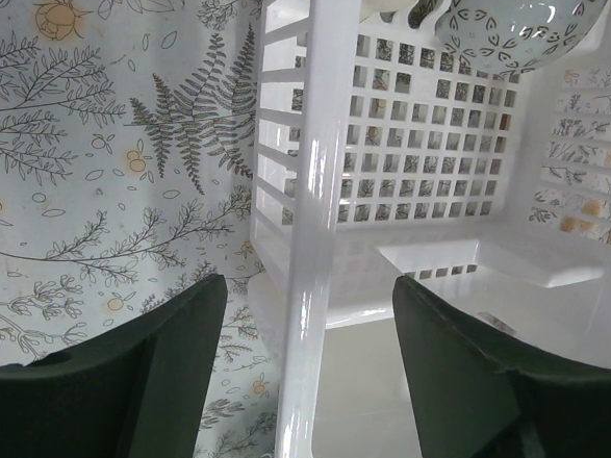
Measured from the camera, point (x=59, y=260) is 248 mm away.
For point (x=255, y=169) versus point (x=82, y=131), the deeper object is point (x=255, y=169).
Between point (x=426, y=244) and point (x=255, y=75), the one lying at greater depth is point (x=426, y=244).
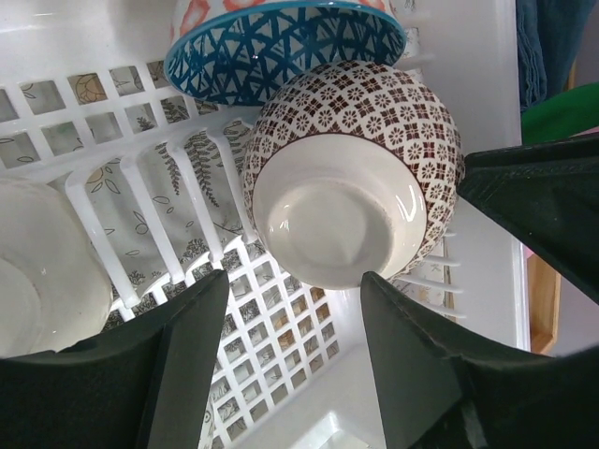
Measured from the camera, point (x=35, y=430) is 47 mm away.
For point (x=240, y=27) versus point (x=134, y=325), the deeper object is point (x=240, y=27).
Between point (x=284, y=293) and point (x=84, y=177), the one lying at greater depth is point (x=284, y=293).
